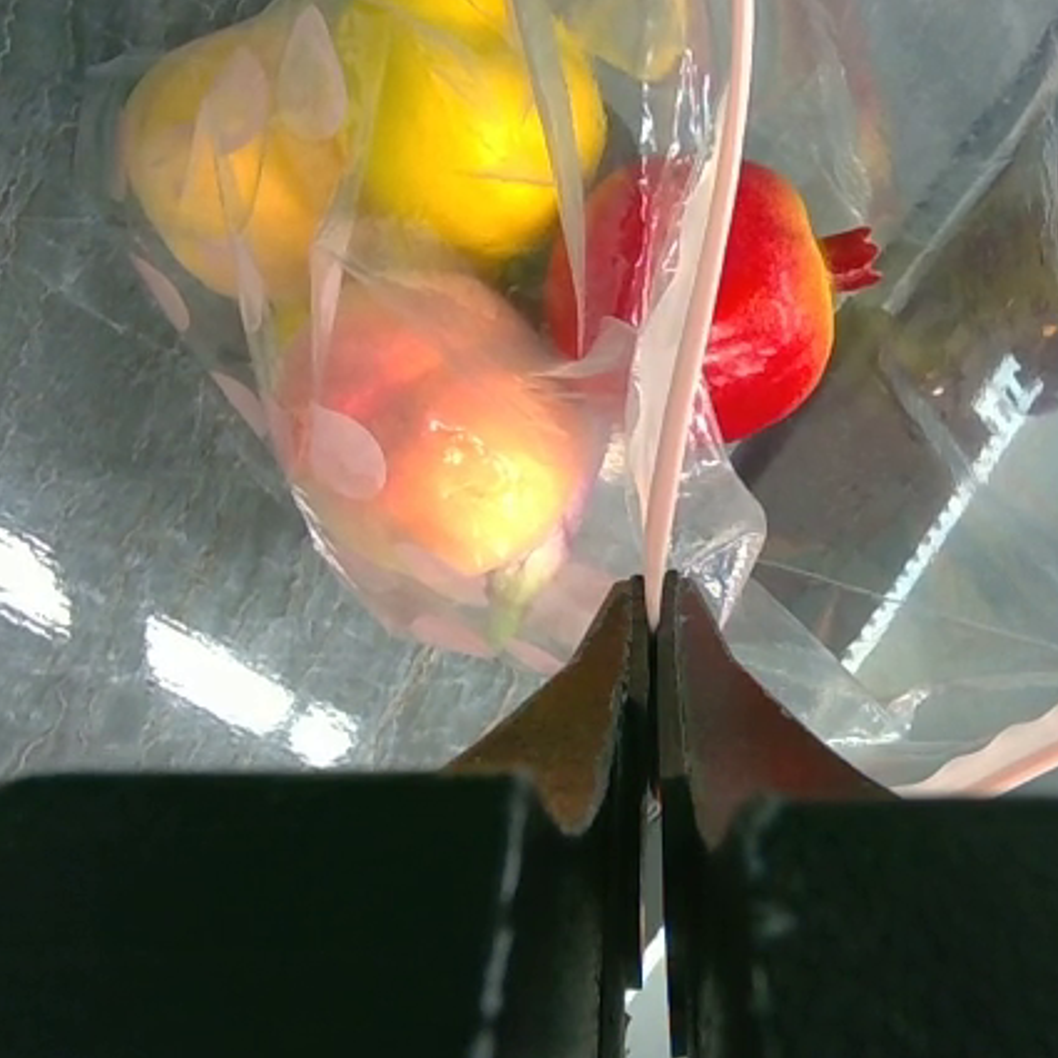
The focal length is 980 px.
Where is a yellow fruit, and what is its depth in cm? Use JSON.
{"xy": [449, 138], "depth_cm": 22.6}
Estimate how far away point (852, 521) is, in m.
0.49
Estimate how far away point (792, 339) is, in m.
0.24
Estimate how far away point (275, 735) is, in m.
0.37
